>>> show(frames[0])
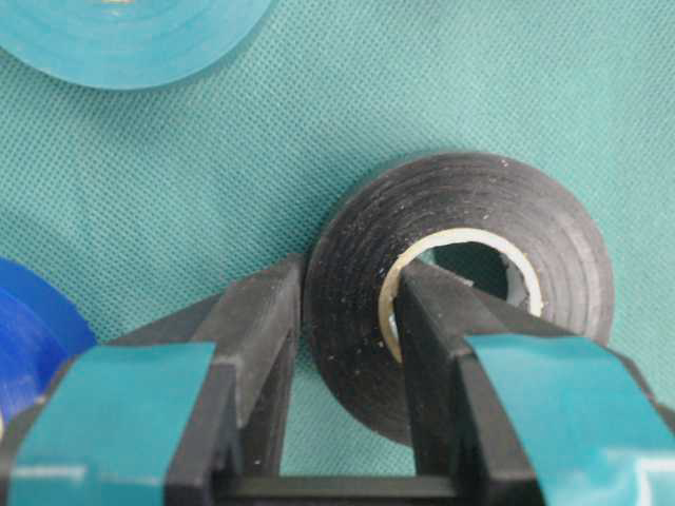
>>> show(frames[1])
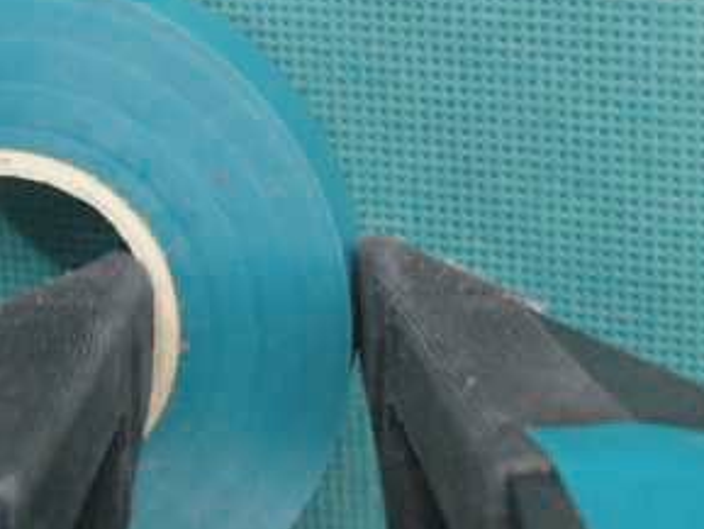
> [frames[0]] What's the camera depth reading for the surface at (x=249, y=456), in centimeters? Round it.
11
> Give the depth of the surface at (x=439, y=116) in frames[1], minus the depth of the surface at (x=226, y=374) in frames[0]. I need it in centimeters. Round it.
8
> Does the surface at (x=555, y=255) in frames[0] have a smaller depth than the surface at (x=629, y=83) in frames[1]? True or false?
true
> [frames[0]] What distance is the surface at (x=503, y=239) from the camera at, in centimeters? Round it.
14
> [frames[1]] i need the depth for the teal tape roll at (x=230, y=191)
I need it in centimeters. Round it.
15
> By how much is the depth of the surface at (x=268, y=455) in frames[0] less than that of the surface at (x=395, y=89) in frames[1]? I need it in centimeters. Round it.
4
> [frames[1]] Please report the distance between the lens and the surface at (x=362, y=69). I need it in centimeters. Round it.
17
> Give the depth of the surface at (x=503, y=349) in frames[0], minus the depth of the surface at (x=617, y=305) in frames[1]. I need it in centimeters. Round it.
-8
